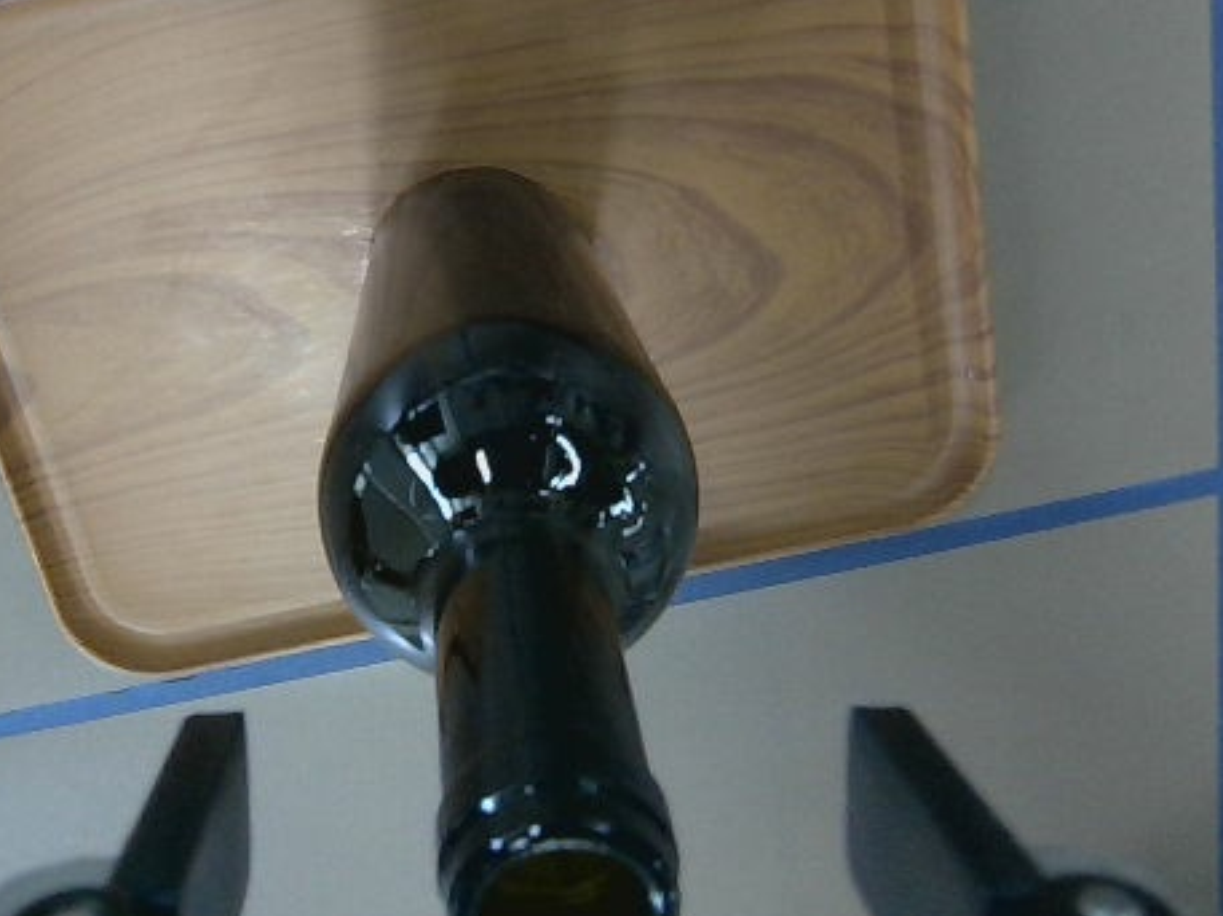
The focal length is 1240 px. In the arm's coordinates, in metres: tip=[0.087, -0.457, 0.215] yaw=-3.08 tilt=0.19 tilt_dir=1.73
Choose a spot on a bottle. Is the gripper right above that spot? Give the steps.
Bottle: pixel (507, 467)
Spot straight below the gripper: (542, 763)
Offset right in the picture ≈ -0.001 m
Offset up in the picture ≈ 0.016 m
Picture right, in the arm's axes = (cos(yaw), sin(yaw)) = (cos(-3.08), sin(-3.08)) = (-0.998, -0.062)
Picture up, in the arm's axes = (-sin(yaw), cos(yaw)) = (0.062, -0.998)
Move = offset right * picture right + offset up * picture up = -0.001 * (-0.998, -0.062) + 0.016 * (0.062, -0.998) = (0.002, -0.016) m
New position = tip + move = (0.087, -0.457) + (0.002, -0.016) = (0.089, -0.473) m
Distance to move = sqrt(0.002^2 + (-0.016)^2) = 0.016 m
Lined up (within 0.02 m)? 0.016 < 0.02, so yes
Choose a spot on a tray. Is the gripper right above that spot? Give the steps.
Tray: pixel (702, 33)
Spot straight below the gripper: (542, 763)
Offset right in the picture ≈ 0.067 m
Offset up in the picture ≈ 0.072 m
Picture right, in the arm's axes = (cos(yaw), sin(yaw)) = (cos(-3.08), sin(-3.08)) = (-0.998, -0.062)
Picture up, in the arm's axes = (-sin(yaw), cos(yaw)) = (0.062, -0.998)
Move = offset right * picture right + offset up * picture up = 0.067 * (-0.998, -0.062) + 0.072 * (0.062, -0.998) = (-0.062, -0.076) m
New position = tip + move = (0.087, -0.457) + (-0.062, -0.076) = (0.025, -0.533) m
Distance to move = sqrt((-0.062)^2 + (-0.076)^2) = 0.098 m
Lined up (within 0.02 m)? 0.098 >= 0.02, so no
